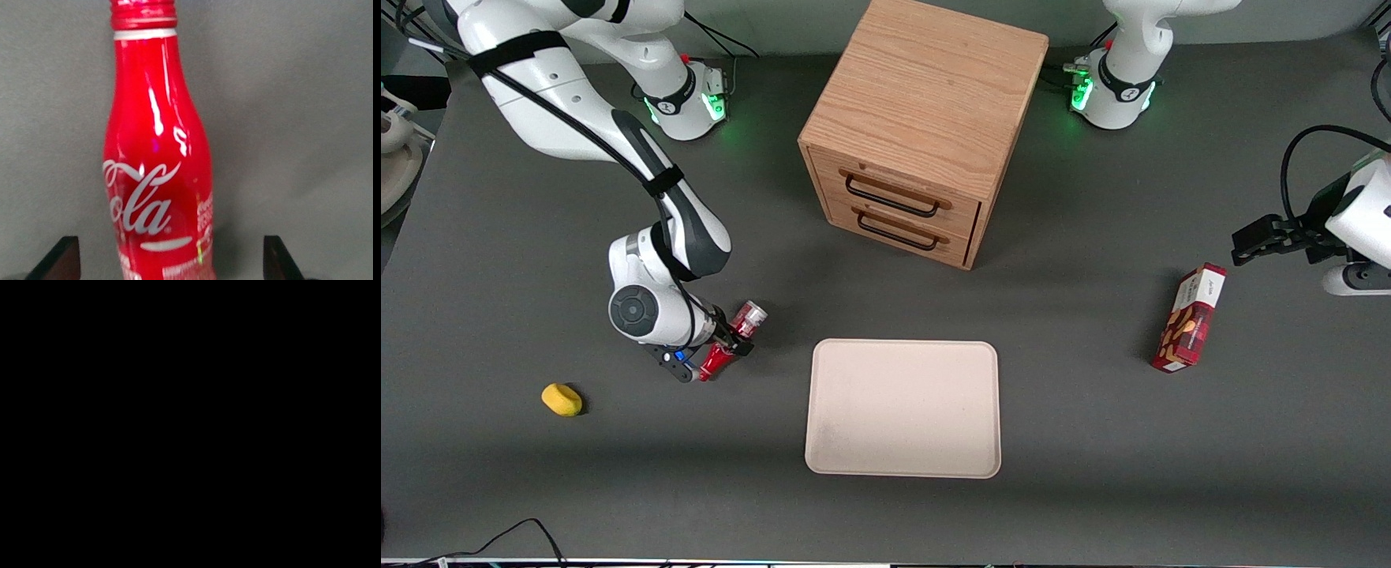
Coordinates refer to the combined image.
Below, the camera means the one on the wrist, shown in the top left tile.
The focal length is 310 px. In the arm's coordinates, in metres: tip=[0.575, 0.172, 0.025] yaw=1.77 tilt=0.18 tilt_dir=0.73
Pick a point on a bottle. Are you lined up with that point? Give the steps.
Bottle: at (160, 174)
Where the gripper would land: (168, 241)
Gap right in the picture ≈ -0.002 m
Gap up in the picture ≈ 0.045 m
Picture right, in the arm's axes = (cos(yaw), sin(yaw)) = (cos(1.77), sin(1.77)) = (-0.198, 0.980)
Picture up, in the arm's axes = (-sin(yaw), cos(yaw)) = (-0.980, -0.198)
Move = gap right × picture right + gap up × picture up = -0.002 × (-0.198, 0.980) + 0.045 × (-0.980, -0.198) = (-0.044, -0.011) m
New position = tip + move = (0.575, 0.172) + (-0.044, -0.011) = (0.531, 0.161) m
Length of the move = √((-0.044)² + (-0.011)²) = 0.045 m
Lined up (within 0.02 m)? 0.045 ≥ 0.02, so no
